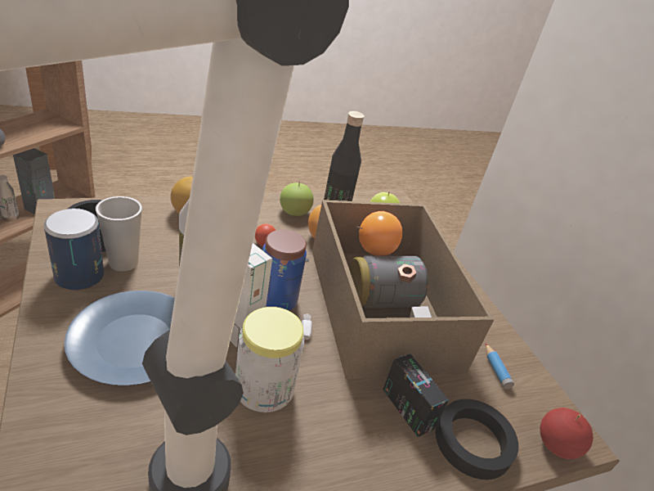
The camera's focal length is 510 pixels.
[request] Range to the spot at pixel [366, 310]?
[reply] about 882 mm
[request] How far off is the jar @ [269, 358] from whoever took this picture?
[reply] about 628 mm
[request] Would you say the can @ [74, 249] sits under 420 mm away from the camera?
[reply] no
[request] Is the distance from the camera to the spot at pixel [32, 2] greater than the distance to the spot at pixel [283, 344]?
[reply] no
[request] What depth does the camera see the spot at pixel [319, 182] at?
[reply] about 2918 mm
